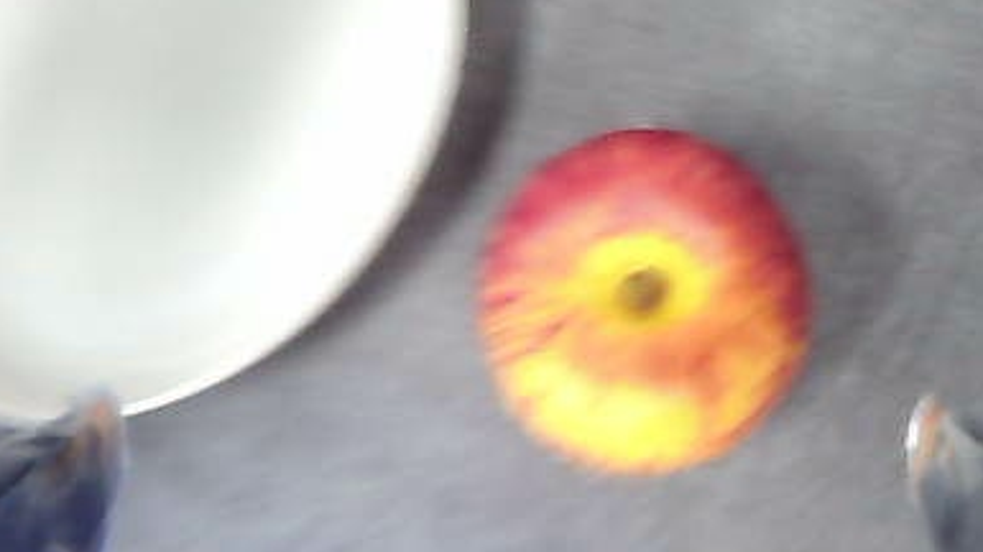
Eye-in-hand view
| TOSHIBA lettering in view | no |
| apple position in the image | x=644, y=295 |
